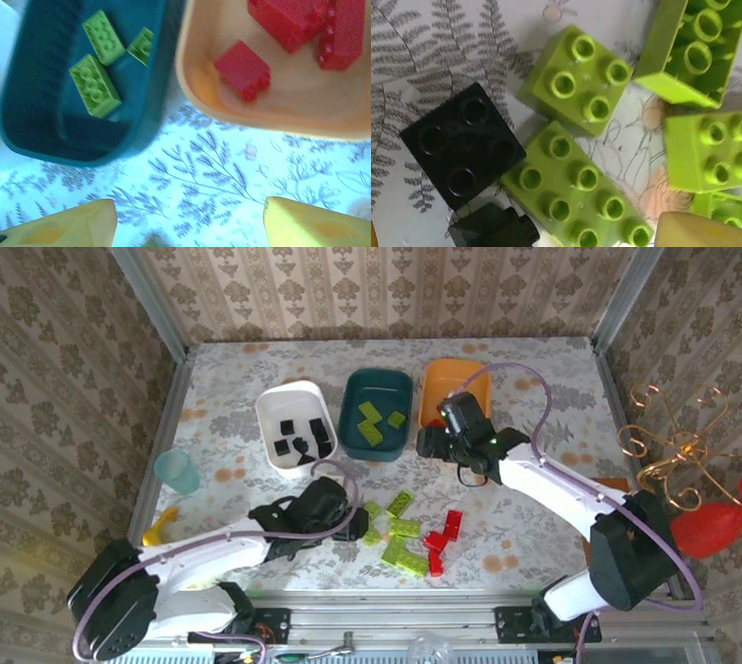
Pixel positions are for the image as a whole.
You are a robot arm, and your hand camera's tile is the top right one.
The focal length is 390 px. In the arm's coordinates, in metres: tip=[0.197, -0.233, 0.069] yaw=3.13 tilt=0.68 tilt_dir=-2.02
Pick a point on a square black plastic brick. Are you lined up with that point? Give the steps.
Square black plastic brick: at (466, 148)
Where the gripper would land, going straight down: (483, 216)
Offset right in the picture ≈ -0.005 m
Offset up in the picture ≈ 0.022 m
Picture right, in the arm's axes = (cos(yaw), sin(yaw)) = (cos(3.13), sin(3.13)) = (-1.000, 0.012)
Picture up, in the arm's axes = (-sin(yaw), cos(yaw)) = (-0.012, -1.000)
Move = offset right · picture right + offset up · picture up = -0.005 · (-1.000, 0.012) + 0.022 · (-0.012, -1.000) = (0.005, -0.022) m
Target = tip + move = (0.197, -0.233) + (0.005, -0.022) = (0.202, -0.255) m
Length of the move = √(0.005² + (-0.022)²) = 0.023 m
Lined up (within 0.02 m)? 0.023 ≥ 0.02, so no
